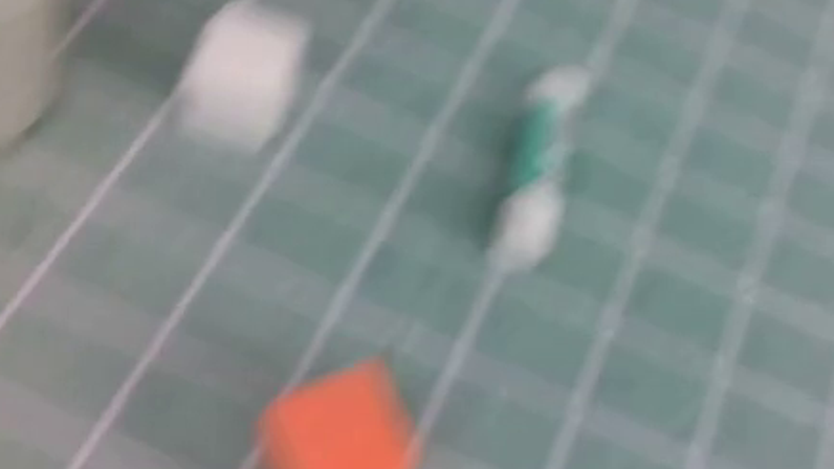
Could you tell me whether the glue stick at (526,224) would fit into a gap 10 millimeters wide? Return JSON.
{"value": false}
